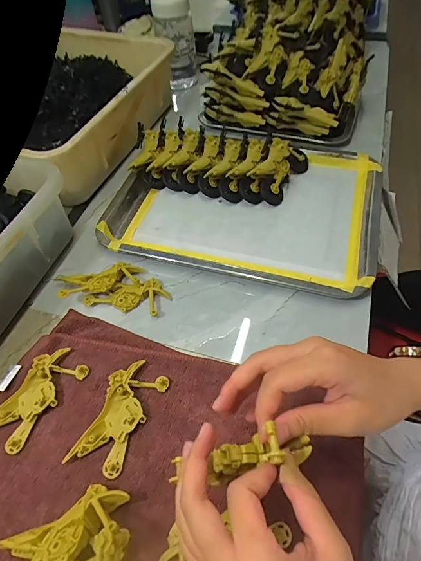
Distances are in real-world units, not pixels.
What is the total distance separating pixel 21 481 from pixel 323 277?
1.191 feet

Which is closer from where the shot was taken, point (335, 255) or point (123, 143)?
point (335, 255)

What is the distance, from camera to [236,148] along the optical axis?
20.20 inches

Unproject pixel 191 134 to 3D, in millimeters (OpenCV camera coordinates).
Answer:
(-28, -211, 526)

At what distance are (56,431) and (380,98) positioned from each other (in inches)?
27.76

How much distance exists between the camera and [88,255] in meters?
0.463

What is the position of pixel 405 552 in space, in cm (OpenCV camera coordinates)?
(13.7, 19.2, 25.4)

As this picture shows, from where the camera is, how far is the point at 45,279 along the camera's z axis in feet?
1.471

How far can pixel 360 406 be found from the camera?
0.232 meters

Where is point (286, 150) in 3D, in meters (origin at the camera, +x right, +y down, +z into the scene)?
(0.107, -0.182, 0.510)

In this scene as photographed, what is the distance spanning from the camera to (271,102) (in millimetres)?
537

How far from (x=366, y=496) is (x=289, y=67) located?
57.9cm

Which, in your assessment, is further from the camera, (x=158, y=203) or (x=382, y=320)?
(x=382, y=320)

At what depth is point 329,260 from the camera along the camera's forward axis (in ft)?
1.448

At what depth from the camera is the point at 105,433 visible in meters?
0.322

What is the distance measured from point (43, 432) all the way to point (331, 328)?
0.308 m

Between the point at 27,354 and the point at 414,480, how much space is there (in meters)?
0.376

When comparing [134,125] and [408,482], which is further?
[134,125]

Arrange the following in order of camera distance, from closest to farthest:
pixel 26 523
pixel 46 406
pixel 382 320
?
pixel 26 523 < pixel 46 406 < pixel 382 320

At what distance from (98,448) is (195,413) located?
9.0cm

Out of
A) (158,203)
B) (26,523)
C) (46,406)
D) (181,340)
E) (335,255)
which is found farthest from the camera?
(158,203)

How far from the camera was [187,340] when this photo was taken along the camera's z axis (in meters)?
0.390

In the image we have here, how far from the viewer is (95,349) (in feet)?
1.244
